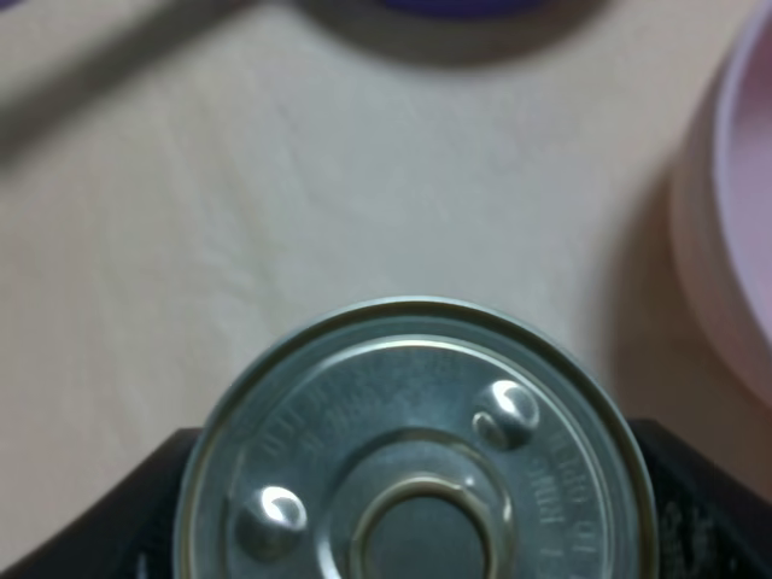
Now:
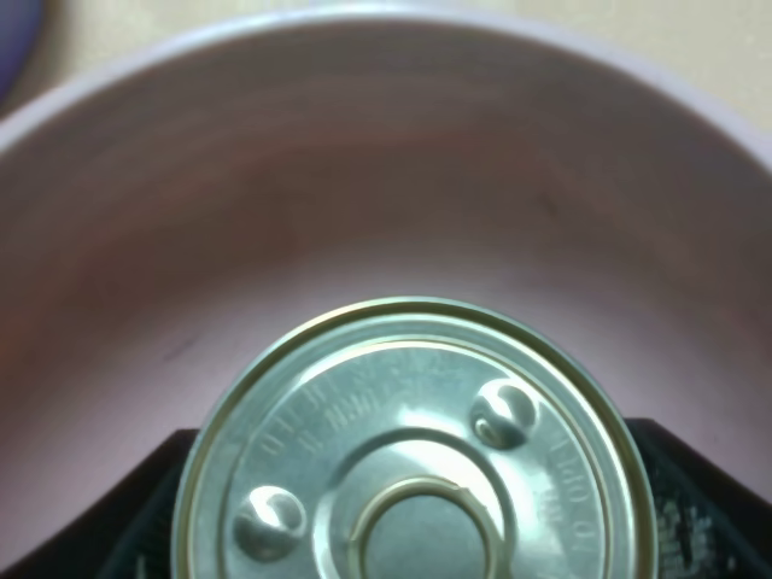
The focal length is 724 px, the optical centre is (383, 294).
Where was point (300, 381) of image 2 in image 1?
moved
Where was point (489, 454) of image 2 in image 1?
moved
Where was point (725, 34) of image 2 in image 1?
out of view
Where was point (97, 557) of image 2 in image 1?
on the gripper
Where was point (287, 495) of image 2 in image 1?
moved
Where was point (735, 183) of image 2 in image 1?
out of view
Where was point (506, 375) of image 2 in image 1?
moved
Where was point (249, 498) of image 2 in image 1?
moved
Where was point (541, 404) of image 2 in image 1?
moved
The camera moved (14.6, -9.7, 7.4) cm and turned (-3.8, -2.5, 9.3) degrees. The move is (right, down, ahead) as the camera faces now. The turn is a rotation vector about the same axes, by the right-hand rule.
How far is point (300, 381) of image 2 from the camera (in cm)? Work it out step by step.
Same point in image 1: it moved, so can't triangulate
Depth ≈ 9.4 cm
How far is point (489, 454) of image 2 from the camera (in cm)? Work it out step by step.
Same point in image 1: it moved, so can't triangulate
Depth ≈ 9.2 cm
